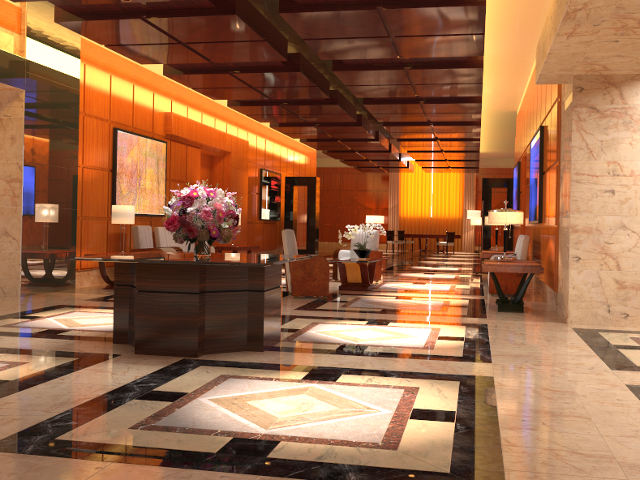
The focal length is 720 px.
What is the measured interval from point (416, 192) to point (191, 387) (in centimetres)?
2867

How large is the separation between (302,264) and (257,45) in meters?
3.00

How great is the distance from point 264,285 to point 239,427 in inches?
87.9

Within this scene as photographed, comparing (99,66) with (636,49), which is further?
(99,66)

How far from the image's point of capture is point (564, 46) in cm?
658

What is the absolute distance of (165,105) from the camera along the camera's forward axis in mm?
13897

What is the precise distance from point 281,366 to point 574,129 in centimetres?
450

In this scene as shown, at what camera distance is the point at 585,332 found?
7221mm

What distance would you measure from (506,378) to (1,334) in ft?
14.4

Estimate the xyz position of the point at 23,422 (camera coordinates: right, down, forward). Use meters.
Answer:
(-1.50, 0.92, 3.71)

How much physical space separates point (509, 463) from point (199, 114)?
44.1ft

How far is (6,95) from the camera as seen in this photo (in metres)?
9.61

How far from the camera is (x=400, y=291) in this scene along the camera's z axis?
37.6 feet

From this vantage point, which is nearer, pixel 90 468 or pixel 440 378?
pixel 90 468

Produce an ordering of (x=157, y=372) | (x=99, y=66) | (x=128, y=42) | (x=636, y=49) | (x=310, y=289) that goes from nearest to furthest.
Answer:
1. (x=157, y=372)
2. (x=636, y=49)
3. (x=128, y=42)
4. (x=310, y=289)
5. (x=99, y=66)

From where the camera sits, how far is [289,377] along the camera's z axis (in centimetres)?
488

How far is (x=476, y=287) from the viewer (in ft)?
41.1

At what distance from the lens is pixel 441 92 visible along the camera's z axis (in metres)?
11.8

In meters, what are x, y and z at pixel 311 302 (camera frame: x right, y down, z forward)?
(-0.12, 0.83, 9.55)

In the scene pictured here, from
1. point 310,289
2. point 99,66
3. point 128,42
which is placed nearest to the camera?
point 128,42

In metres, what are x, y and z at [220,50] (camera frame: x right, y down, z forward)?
(-1.30, -2.47, 9.34)

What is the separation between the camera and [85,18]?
810 cm

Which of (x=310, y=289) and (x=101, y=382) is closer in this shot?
(x=101, y=382)
